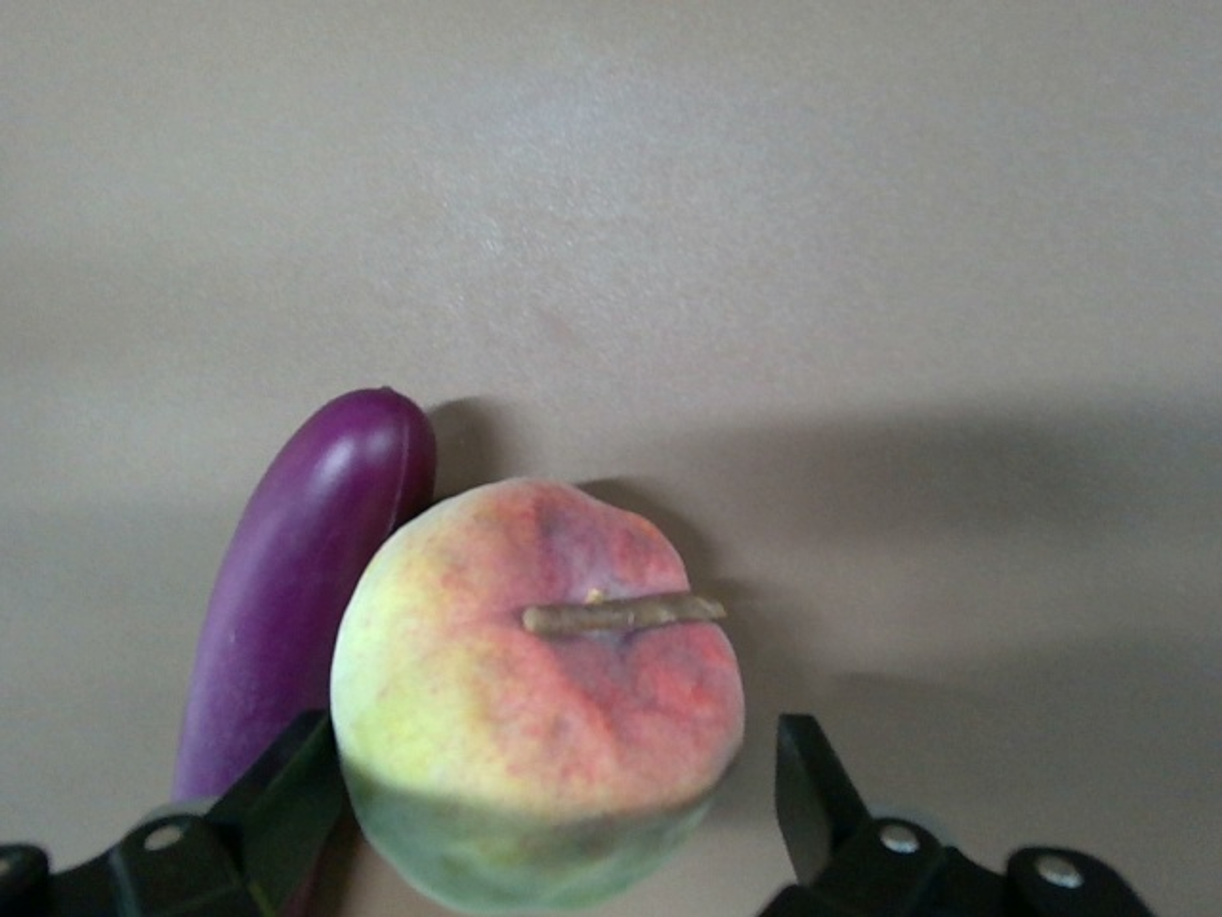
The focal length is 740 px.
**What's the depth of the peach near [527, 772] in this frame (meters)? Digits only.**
0.119

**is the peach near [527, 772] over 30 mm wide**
Yes

